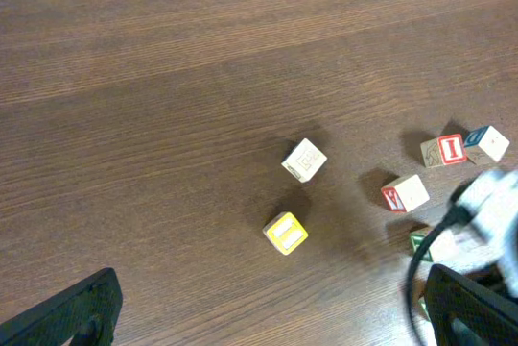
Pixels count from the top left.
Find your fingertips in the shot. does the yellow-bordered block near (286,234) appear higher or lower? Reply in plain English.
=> In the shot, the yellow-bordered block near (286,234) appears higher than the fingertips.
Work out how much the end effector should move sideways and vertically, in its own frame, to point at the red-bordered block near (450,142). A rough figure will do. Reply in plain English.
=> Shift 19 centimeters right and 4 centimeters down.
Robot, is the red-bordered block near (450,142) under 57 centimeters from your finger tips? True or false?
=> True.
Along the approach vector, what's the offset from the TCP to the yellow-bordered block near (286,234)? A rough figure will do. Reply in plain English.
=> Roughly 17 centimeters ahead of the tips.
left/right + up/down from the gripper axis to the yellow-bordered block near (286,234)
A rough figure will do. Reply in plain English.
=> Move 1 centimeter right and 11 centimeters down.
